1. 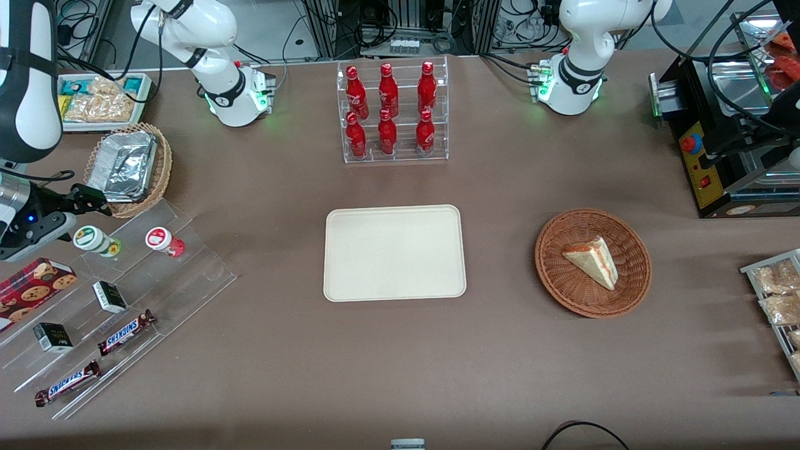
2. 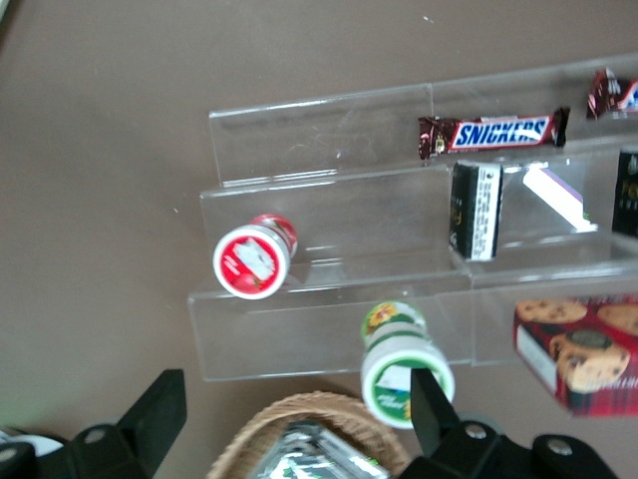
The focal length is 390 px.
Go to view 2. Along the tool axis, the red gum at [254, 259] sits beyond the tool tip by 134 mm.
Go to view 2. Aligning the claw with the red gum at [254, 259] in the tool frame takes 42 mm left and 22 mm up.
